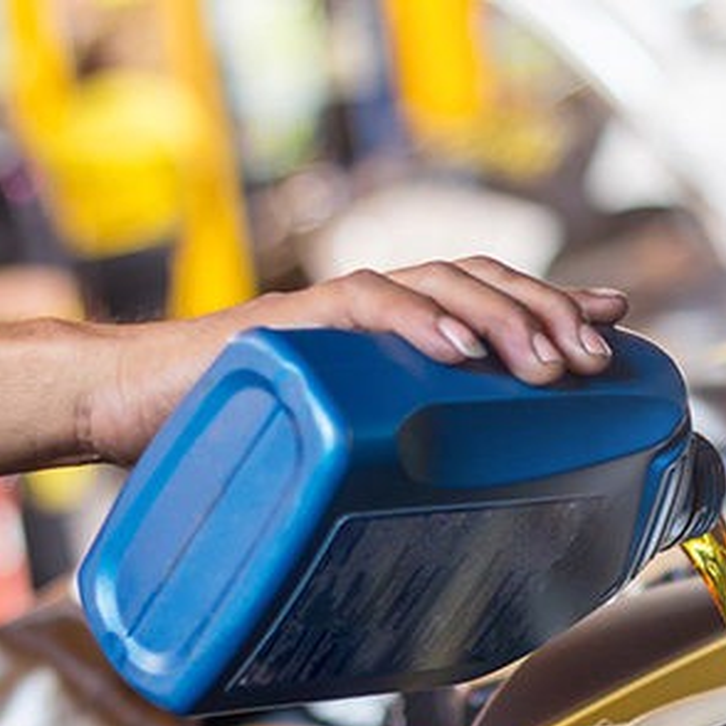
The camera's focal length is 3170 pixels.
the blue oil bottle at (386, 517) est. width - 4.4 inches.
